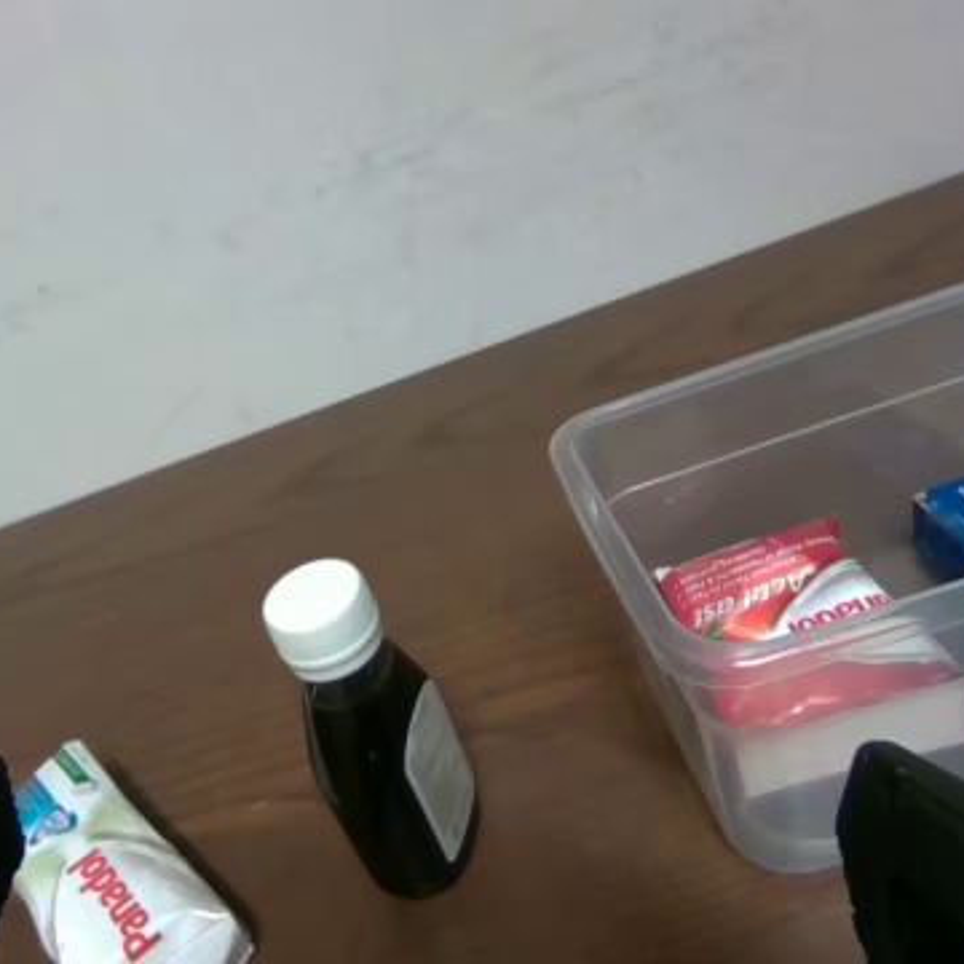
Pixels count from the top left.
The Euclidean distance from the gripper fingertips to the white cap is 0.14 metres.
To be level with the white packet, the gripper must still advance 0.12 metres.
To line the gripper up with the white packet, it needs to move 0.09 metres left.
To bring the jaws onto the white packet vertically in the wrist view, the gripper should travel 0.17 metres down.
